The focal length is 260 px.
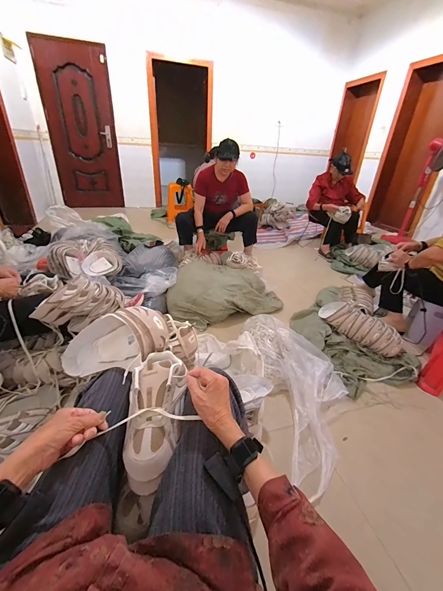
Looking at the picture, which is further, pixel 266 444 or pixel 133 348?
pixel 266 444

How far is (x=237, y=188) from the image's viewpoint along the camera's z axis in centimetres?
192.6

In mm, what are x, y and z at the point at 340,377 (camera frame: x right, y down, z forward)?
(536, 369, 1179)

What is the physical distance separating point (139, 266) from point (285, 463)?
1.389 m

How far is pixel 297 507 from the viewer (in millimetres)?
342

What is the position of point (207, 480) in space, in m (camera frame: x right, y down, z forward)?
(-0.022, 0.293, 0.414)

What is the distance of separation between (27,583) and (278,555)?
29.4cm

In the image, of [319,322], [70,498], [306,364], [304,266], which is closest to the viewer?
[70,498]

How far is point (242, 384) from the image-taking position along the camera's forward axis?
99.3 cm

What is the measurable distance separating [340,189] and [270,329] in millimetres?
1846

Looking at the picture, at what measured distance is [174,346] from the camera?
2.234 feet

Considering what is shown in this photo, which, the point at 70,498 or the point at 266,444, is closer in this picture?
the point at 70,498

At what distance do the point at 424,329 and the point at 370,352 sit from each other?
31.8cm

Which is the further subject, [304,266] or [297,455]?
[304,266]

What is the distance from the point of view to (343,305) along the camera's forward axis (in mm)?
1450

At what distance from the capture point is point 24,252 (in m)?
1.887

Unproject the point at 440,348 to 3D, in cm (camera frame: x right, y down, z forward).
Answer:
(96.8, 23.5, 115.6)

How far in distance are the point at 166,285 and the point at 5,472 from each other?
1.293m

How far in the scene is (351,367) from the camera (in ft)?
3.973

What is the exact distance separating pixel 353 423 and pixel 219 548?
2.841ft

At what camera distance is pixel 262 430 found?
3.137 ft

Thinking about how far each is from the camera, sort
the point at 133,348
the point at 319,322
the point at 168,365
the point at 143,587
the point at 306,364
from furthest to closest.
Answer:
1. the point at 319,322
2. the point at 306,364
3. the point at 133,348
4. the point at 168,365
5. the point at 143,587

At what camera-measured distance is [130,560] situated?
29.3 centimetres
